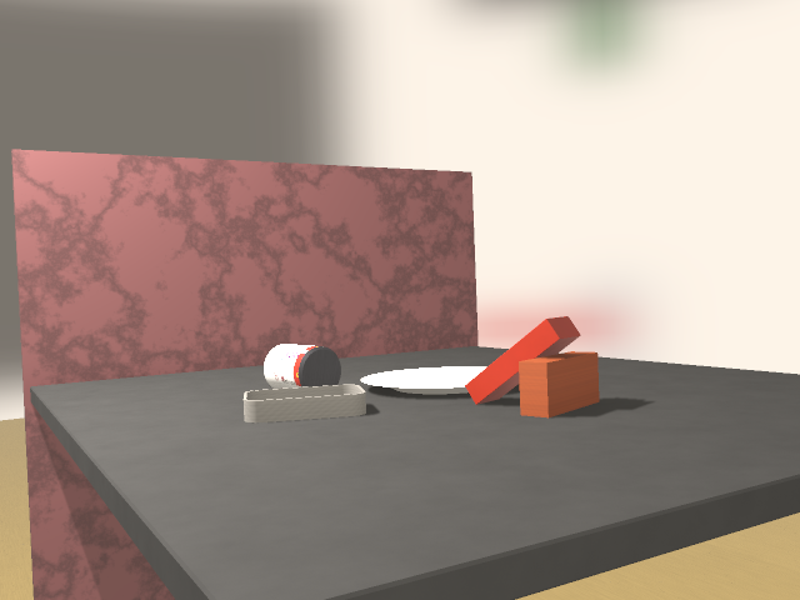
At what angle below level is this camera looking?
1°.
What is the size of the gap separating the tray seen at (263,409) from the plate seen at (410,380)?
62 mm.
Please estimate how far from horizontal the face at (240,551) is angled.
0°.
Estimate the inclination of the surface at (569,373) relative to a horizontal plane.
90°.
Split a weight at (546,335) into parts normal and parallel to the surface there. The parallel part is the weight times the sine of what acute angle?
89°.
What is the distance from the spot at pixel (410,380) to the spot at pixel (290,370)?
215 mm.
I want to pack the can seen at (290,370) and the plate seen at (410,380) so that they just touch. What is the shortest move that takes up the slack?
34 mm.
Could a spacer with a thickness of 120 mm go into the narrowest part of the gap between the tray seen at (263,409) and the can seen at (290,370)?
No.
